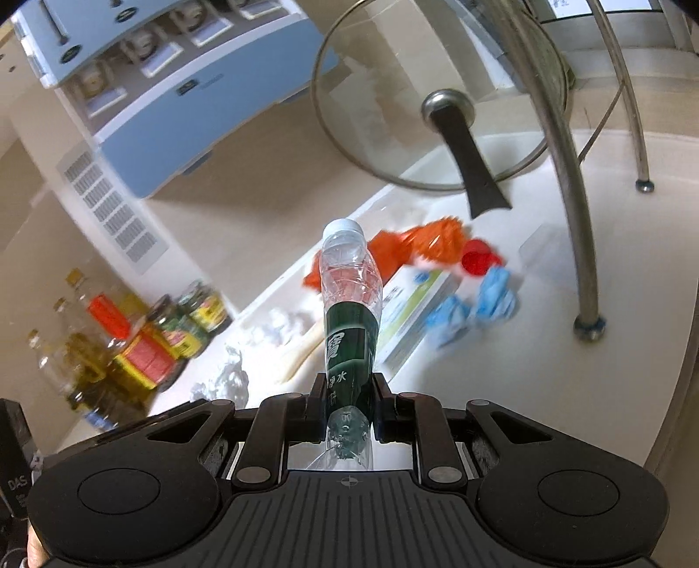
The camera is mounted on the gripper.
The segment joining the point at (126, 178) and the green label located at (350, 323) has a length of 29.9cm.
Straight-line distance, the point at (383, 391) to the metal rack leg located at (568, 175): 14.7cm.
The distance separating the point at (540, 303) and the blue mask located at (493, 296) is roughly 4.9cm.
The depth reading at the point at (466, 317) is 26.4cm.
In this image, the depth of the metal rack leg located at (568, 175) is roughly 13.5cm.
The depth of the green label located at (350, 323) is 13.1cm.
